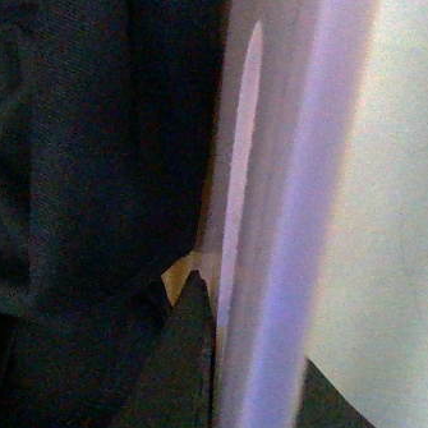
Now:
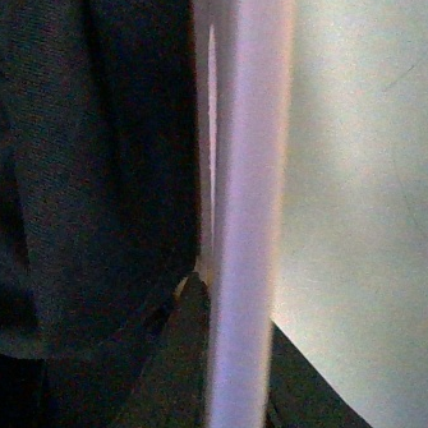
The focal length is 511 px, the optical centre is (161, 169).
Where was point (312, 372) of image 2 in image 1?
on the gripper
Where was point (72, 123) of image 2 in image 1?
moved
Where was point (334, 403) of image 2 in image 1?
on the gripper
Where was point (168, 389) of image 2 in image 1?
on the gripper
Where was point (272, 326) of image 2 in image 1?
on the gripper
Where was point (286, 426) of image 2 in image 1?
on the gripper
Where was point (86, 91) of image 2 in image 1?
moved
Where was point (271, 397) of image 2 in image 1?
on the gripper
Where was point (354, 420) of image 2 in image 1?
on the gripper
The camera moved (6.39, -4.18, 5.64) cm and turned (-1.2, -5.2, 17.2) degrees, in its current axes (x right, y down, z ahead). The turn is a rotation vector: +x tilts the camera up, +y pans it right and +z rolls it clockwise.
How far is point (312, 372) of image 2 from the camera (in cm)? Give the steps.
Same point in image 1: it moves with the camera, so can't triangulate
Depth ≈ 7.3 cm
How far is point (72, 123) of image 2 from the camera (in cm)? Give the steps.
Same point in image 1: it moved, so can't triangulate
Depth ≈ 10.3 cm
